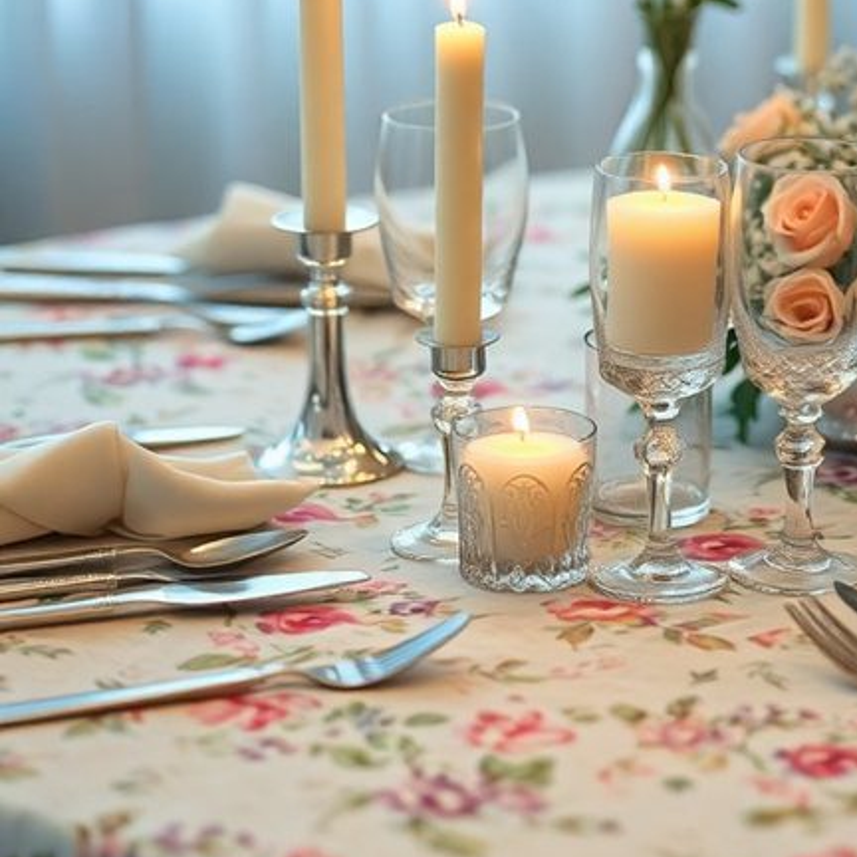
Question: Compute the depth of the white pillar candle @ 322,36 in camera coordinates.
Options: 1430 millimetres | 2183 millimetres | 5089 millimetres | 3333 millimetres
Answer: 1430 millimetres

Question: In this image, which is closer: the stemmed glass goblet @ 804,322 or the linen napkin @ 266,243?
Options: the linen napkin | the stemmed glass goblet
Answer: the stemmed glass goblet

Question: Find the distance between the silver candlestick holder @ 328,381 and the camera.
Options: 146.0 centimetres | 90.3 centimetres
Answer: 146.0 centimetres

